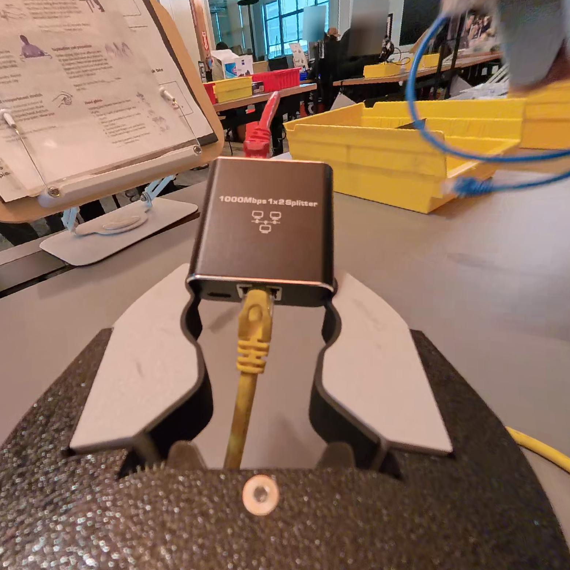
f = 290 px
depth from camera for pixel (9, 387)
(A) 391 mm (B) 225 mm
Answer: (B) 225 mm
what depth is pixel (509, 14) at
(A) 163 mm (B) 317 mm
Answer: (A) 163 mm
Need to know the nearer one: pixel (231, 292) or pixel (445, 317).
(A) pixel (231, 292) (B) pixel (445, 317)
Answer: (A) pixel (231, 292)
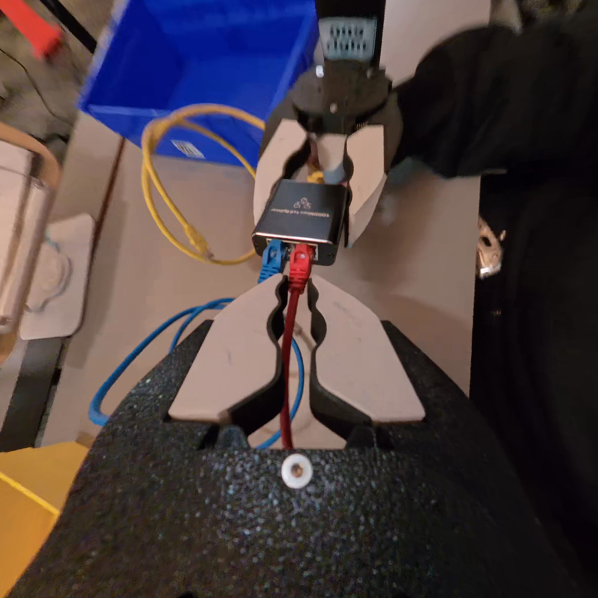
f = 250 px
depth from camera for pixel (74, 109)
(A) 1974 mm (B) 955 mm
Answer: (A) 1974 mm
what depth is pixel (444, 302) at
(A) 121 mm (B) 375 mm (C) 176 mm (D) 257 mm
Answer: (D) 257 mm
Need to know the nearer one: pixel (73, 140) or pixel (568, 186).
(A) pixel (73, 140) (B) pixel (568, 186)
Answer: (B) pixel (568, 186)
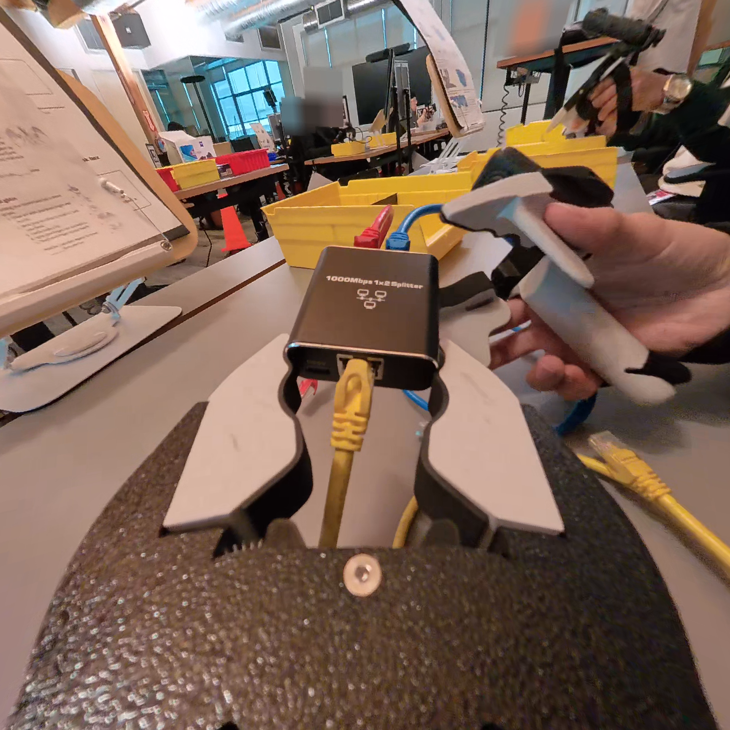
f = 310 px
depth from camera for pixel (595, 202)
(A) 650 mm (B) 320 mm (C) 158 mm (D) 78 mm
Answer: (C) 158 mm
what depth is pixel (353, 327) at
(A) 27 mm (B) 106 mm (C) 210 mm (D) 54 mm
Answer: (B) 106 mm
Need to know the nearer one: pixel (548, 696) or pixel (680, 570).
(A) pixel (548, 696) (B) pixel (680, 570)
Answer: (A) pixel (548, 696)
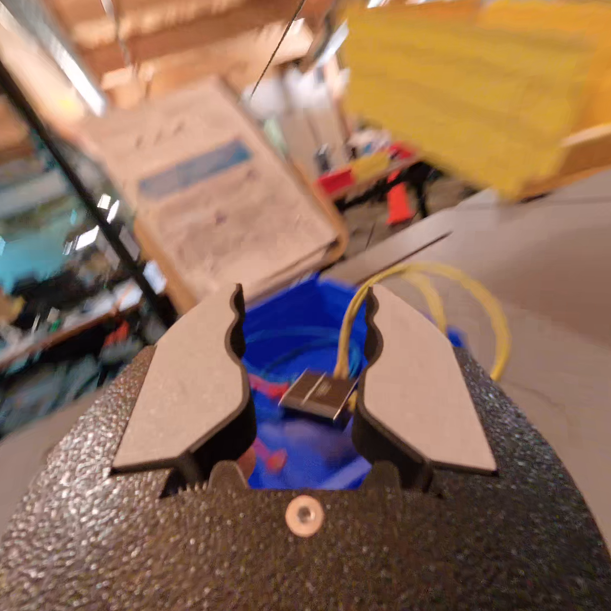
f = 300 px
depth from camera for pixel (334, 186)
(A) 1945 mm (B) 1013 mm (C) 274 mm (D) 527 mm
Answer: (A) 1945 mm
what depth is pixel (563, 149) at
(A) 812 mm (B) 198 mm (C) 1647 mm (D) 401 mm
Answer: (B) 198 mm
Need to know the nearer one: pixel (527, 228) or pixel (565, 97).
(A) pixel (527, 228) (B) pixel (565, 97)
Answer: (B) pixel (565, 97)
